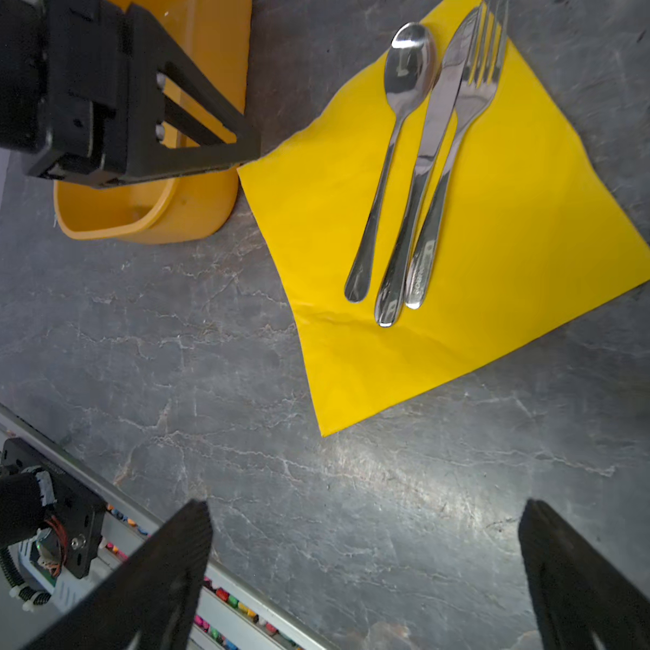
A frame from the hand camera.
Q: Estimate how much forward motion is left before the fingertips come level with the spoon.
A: around 204mm
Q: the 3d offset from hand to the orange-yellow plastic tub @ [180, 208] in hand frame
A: left 126mm, up 33mm, forward 200mm
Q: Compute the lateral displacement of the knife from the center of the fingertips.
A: right 55mm
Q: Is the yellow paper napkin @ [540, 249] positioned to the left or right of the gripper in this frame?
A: right
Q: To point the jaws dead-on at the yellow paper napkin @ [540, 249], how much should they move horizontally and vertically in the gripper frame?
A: right 97mm, up 28mm
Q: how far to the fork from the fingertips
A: around 234mm
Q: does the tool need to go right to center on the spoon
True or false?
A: true
